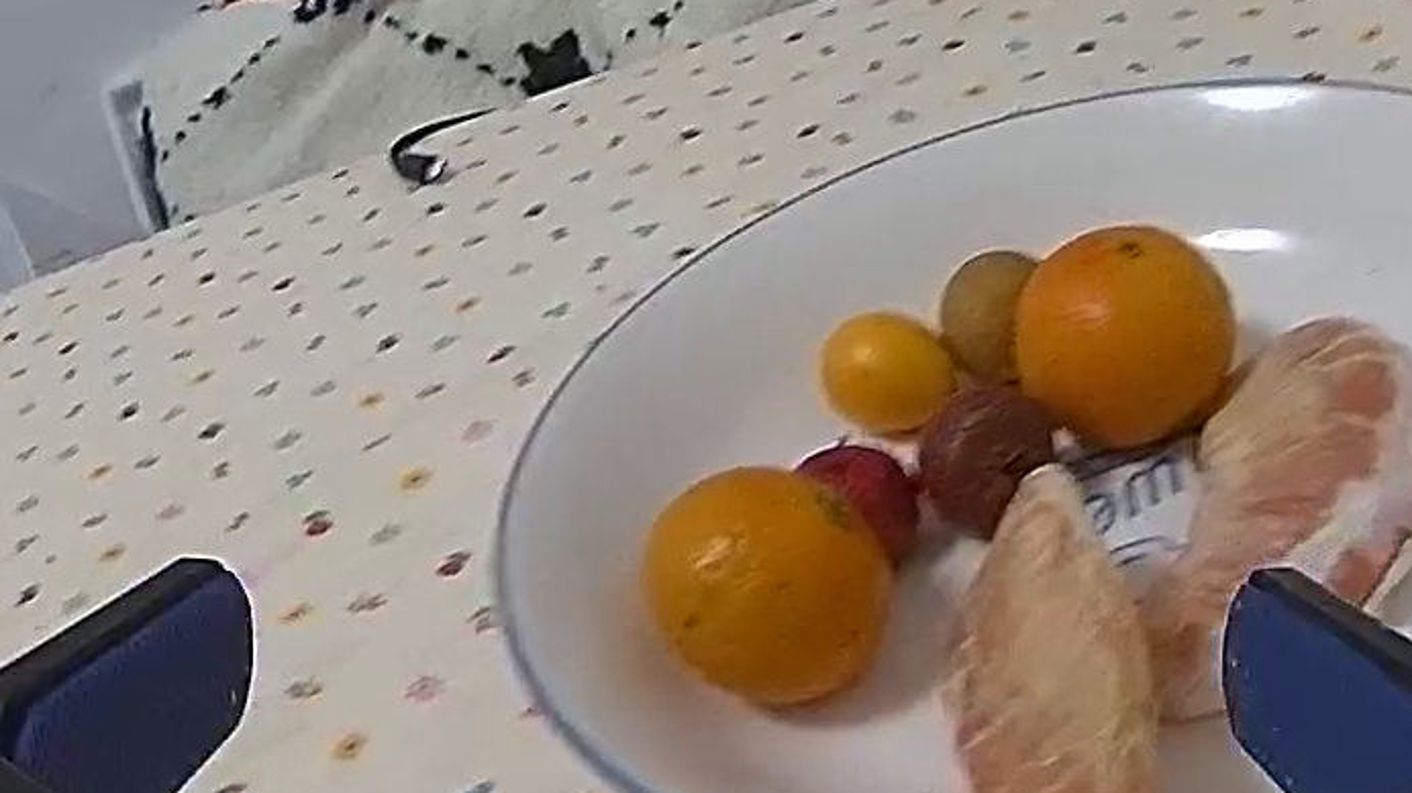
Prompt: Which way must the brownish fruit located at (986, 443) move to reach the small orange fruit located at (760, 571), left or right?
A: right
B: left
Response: B

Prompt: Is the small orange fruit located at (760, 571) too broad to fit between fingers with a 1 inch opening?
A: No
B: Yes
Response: B

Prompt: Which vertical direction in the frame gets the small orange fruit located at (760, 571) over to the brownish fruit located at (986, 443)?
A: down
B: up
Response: B

